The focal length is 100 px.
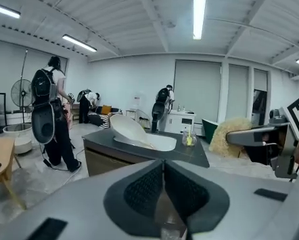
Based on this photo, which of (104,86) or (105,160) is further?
(104,86)

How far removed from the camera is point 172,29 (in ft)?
6.18

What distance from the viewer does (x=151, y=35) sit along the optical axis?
2.25m

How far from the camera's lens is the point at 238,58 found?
7.138 ft

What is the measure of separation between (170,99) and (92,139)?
7.261 feet

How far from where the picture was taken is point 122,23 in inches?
70.81

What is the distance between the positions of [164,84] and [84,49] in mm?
3442

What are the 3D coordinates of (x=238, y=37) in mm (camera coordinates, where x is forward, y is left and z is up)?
(1327, -1932, 1800)

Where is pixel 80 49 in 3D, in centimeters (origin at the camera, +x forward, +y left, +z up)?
(310.4, 280.1, 266.9)

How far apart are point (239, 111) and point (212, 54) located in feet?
6.68

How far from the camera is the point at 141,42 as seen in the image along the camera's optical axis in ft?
8.83

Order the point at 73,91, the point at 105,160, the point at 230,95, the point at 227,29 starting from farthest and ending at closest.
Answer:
the point at 73,91
the point at 230,95
the point at 227,29
the point at 105,160

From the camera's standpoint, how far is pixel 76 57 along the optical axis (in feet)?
11.45

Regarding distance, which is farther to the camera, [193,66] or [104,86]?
[104,86]

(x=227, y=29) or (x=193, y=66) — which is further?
(x=193, y=66)

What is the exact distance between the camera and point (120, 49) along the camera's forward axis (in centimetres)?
317.7

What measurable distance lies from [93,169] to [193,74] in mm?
3375

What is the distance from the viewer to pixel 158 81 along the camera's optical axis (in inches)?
126.18

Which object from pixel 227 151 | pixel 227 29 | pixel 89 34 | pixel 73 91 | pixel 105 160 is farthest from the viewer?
pixel 73 91

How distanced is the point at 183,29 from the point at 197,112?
237.4 cm

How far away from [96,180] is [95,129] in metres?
3.53

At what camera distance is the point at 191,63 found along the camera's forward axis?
9.364ft

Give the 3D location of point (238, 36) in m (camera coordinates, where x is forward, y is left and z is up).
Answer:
(1.319, -1.931, 1.814)
